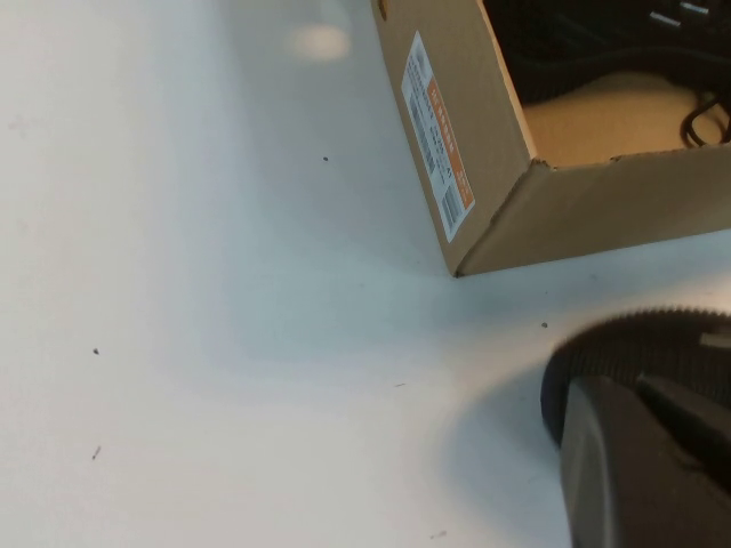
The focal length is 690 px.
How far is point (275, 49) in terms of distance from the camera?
434 mm

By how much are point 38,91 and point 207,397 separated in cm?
20.4

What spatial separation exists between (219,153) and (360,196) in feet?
0.278

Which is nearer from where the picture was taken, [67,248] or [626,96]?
[67,248]

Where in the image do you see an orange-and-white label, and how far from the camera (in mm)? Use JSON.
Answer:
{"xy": [440, 137], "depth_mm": 364}

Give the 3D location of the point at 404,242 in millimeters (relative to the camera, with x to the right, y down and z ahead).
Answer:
(25, -27, 399)

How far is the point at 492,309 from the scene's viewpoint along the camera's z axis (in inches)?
15.39

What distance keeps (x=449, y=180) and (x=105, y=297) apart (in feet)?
0.618

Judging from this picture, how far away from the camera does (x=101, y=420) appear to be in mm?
339

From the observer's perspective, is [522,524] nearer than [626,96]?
Yes

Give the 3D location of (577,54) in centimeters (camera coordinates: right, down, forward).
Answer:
(12.8, -14.0, 41.5)

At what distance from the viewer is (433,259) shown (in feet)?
1.304

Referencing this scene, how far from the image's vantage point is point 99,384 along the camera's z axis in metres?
0.345

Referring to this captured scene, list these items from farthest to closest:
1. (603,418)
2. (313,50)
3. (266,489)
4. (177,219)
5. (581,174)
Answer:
(313,50)
(177,219)
(266,489)
(581,174)
(603,418)

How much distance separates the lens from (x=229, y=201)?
1.284 ft

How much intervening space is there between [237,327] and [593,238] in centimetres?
19.7

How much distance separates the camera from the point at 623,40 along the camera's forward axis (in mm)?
411

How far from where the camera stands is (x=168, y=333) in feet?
1.178
